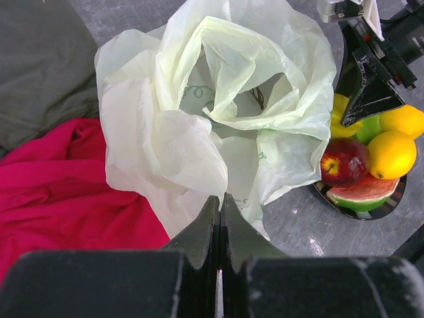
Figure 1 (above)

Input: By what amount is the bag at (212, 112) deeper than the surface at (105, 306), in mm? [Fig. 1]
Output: 301 mm
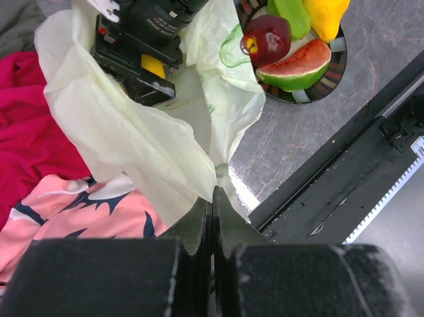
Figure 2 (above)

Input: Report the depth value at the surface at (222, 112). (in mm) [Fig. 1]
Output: 336 mm
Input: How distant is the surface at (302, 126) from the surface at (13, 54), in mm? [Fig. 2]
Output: 443 mm
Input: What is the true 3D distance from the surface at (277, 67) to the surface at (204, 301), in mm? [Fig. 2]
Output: 407 mm
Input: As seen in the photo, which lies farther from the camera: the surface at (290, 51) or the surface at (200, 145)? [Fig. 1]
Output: the surface at (290, 51)
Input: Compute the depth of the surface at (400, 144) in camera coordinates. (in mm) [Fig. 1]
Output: 408 mm
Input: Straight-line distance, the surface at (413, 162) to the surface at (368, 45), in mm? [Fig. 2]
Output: 253 mm
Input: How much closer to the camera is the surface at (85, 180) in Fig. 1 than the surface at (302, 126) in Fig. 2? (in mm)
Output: 152 mm
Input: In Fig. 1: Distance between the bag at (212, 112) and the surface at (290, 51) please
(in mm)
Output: 127 mm
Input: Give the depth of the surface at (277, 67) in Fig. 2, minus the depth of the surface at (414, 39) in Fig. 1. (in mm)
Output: 117 mm
